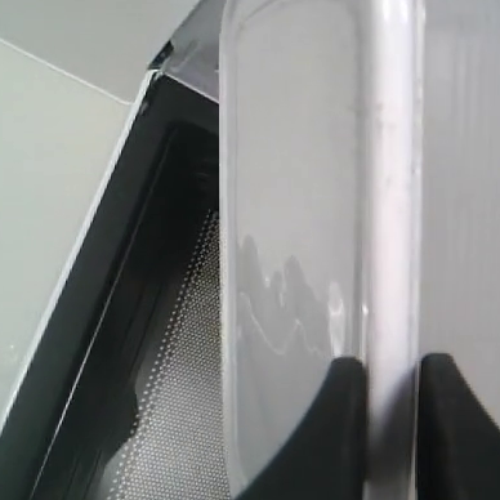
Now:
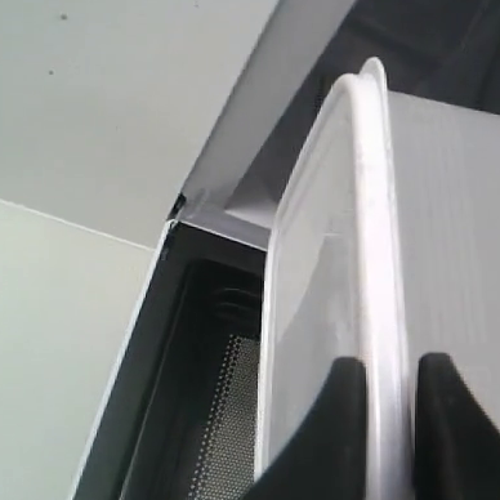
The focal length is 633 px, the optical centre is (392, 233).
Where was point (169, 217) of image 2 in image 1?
[151, 66]
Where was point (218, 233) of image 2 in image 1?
[204, 94]
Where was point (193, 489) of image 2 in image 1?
[157, 366]
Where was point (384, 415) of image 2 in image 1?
moved
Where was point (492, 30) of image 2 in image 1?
out of view
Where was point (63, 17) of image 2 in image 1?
out of view
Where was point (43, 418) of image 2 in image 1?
out of view
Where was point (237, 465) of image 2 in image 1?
[204, 346]
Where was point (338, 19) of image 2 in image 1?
out of view
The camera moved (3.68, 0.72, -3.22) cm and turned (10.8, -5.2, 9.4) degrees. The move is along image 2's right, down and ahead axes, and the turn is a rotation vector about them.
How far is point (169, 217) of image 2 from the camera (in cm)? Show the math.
In image 1: (151, 66)
Lens distortion: small
With the camera's turn undone = (151, 66) rotated by (-10.8, 5.2, -9.4) degrees = (207, 226)
Disparity in x = 207 − 169 = 38 px
Pixels from centre = 207 − 392 = -185 px
Depth = (focal length × move right − pixels from centre × move ahead) ÷ disparity = (633 × 3.68 − (-185) × (-3.22)) ÷ 38 = (2329.44 − 595.7) ÷ 38 = 1733.74 ÷ 38 = 45.6 cm
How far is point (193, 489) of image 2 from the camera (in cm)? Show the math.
In image 1: (157, 366)
Lens distortion: small
With the camera's turn undone = (157, 366) rotated by (-10.8, 5.2, -9.4) degrees = (243, 525)
Disparity in x = 243 − 193 = 50 px
Pixels from centre = 243 − 392 = -149 px
Depth = (focal length × move right − pixels from centre × move ahead) ÷ disparity = (633 × 3.68 − (-149) × (-3.22)) ÷ 50 = (2329.44 − 479.78) ÷ 50 = 1849.66 ÷ 50 = 37.0 cm
